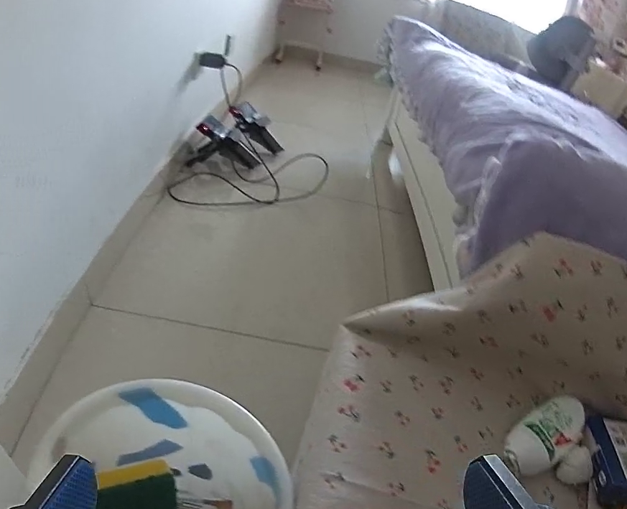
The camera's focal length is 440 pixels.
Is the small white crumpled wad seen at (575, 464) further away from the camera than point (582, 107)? no
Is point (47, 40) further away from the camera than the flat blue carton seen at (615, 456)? yes
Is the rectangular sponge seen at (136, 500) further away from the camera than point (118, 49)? no
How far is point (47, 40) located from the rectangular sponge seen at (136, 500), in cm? Approximately 56 cm.
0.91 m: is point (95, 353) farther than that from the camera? no
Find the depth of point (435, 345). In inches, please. 15 in.
